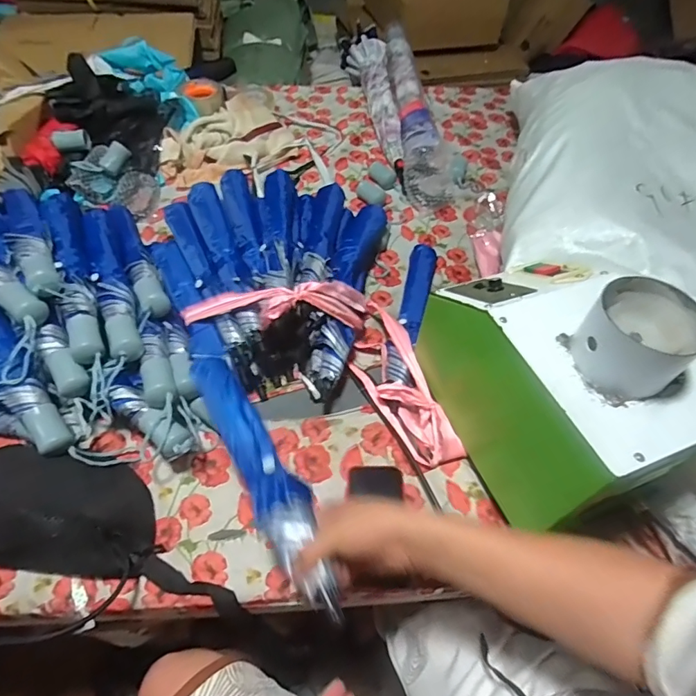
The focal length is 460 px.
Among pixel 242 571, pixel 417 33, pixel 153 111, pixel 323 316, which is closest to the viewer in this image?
pixel 242 571

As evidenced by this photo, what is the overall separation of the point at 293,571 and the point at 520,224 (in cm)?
61.3

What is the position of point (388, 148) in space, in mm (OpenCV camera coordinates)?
(89, -432, 994)

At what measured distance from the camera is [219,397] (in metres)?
0.534

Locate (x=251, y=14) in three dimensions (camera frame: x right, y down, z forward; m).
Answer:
(-0.323, -1.119, 1.537)

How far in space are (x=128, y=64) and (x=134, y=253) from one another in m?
0.604

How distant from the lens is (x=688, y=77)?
799 mm

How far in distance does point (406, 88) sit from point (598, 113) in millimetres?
506

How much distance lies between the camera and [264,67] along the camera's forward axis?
1409 millimetres

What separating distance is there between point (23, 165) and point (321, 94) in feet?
2.263

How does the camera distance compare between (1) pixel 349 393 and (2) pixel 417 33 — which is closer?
(1) pixel 349 393

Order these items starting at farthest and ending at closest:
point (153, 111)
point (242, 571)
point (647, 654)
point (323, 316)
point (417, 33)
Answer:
point (417, 33) > point (153, 111) > point (323, 316) > point (242, 571) > point (647, 654)

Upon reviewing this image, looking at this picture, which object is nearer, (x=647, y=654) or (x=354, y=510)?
(x=647, y=654)

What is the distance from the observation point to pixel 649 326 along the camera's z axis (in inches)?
16.26

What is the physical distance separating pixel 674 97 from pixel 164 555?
105.0cm

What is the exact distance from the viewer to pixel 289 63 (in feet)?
4.668

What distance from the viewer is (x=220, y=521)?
1.816ft

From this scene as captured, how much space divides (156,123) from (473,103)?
0.763 m

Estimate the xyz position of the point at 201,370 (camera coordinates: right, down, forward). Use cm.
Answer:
(-17.5, 2.8, 54.8)

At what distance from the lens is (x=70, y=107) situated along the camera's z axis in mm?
925

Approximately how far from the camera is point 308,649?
3.531 feet

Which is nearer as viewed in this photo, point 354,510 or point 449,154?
point 354,510

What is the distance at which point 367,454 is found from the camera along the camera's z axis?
616 mm
